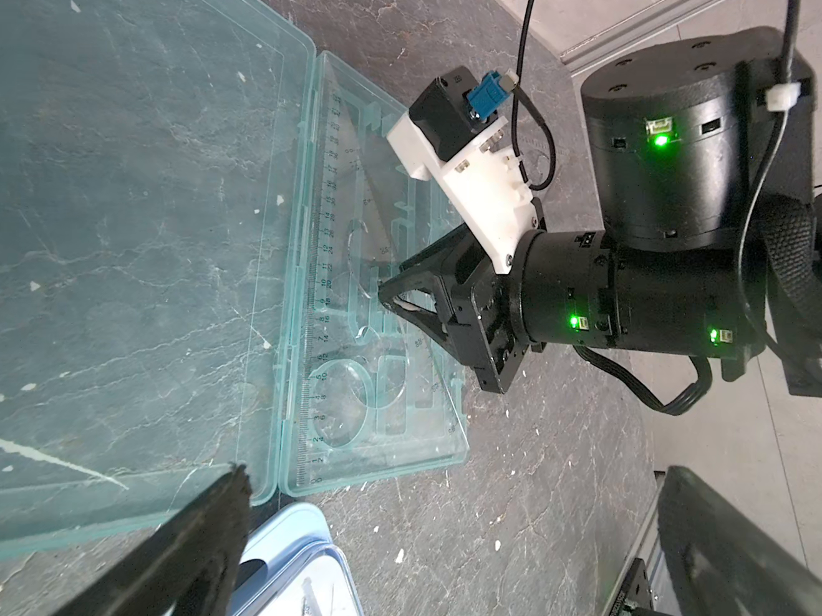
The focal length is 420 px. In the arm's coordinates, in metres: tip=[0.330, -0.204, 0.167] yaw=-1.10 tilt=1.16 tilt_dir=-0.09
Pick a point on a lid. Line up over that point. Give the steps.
Lid: pixel (76, 201)
Going straight down, the gripper lands at: (187, 482)
Error right in the picture ≈ -0.068 m
Error up in the picture ≈ 0.098 m
Picture right, in the arm's axes = (cos(yaw), sin(yaw)) = (cos(-1.10), sin(-1.10)) = (0.454, -0.891)
Picture up, in the arm's axes = (-sin(yaw), cos(yaw)) = (0.891, 0.454)
Move = error right · picture right + error up · picture up = -0.068 · (0.454, -0.891) + 0.098 · (0.891, 0.454) = (0.056, 0.105) m
Goal = tip + move = (0.330, -0.204) + (0.056, 0.105) = (0.386, -0.099) m
Length of the move = √(0.056² + 0.105²) = 0.119 m
Lined up already (within 0.02 m)? 0.119 ≥ 0.02, so no
